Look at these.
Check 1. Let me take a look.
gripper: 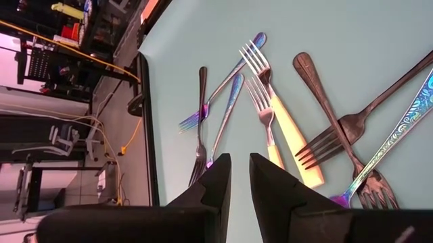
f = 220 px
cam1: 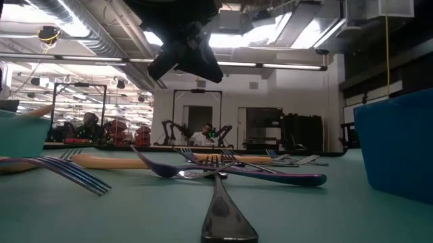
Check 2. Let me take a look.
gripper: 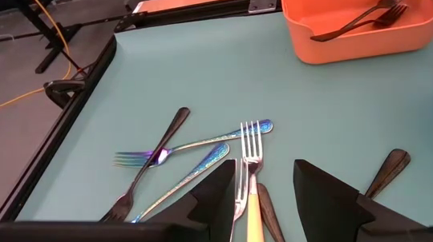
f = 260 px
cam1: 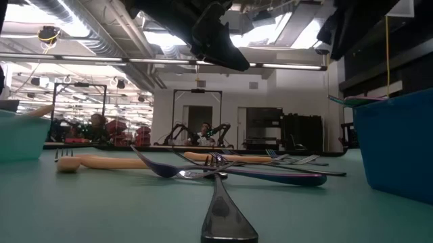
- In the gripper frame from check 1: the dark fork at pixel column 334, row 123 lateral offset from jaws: right: 10 centimeters
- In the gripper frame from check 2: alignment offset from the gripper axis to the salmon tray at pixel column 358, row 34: right: 13 centimeters / up: 5 centimeters
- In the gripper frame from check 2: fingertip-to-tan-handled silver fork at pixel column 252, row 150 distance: 20 centimeters
